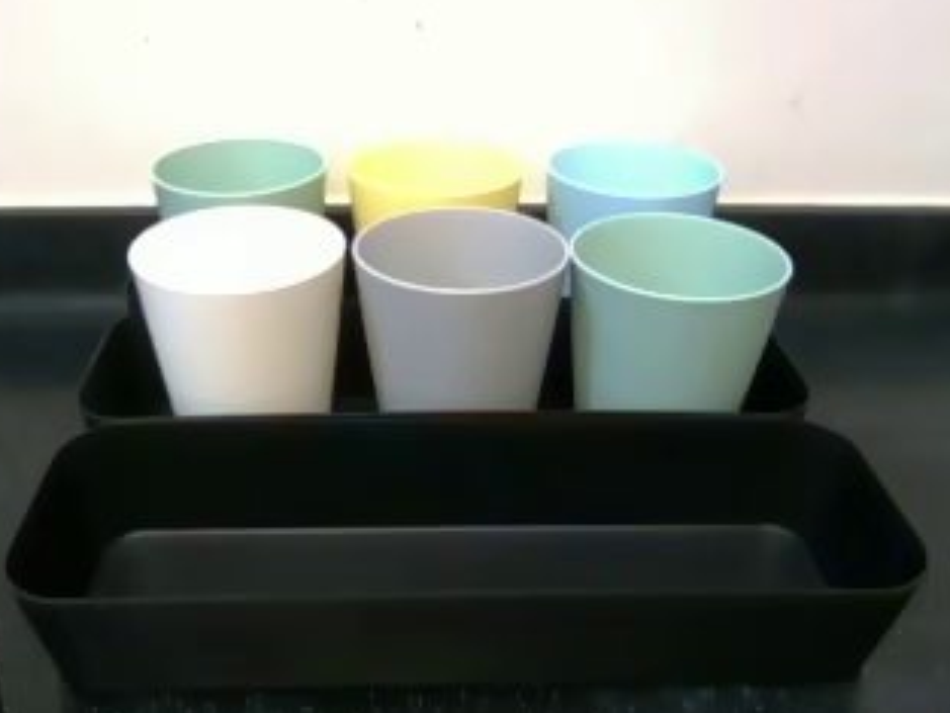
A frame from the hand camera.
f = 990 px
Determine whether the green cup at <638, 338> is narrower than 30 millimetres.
No
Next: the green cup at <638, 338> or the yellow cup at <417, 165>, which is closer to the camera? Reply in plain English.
Of the green cup at <638, 338> and the yellow cup at <417, 165>, the lower depth value goes to the green cup.
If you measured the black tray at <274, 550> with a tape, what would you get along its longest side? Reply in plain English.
The estimate for the length of the black tray at <274, 550> is 260 millimetres.
